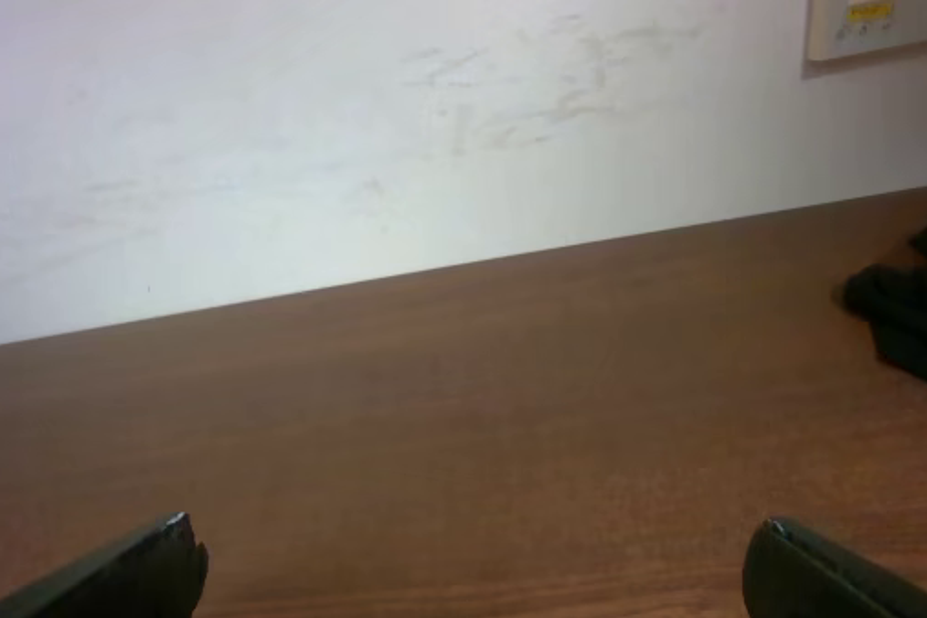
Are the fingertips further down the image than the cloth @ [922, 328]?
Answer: Yes.
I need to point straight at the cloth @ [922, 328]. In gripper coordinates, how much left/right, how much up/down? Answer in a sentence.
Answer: The gripper should go 28.4 centimeters to the right and 8.4 centimeters down.
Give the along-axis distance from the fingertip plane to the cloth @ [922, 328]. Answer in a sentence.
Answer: I'd say 27.0 centimeters.
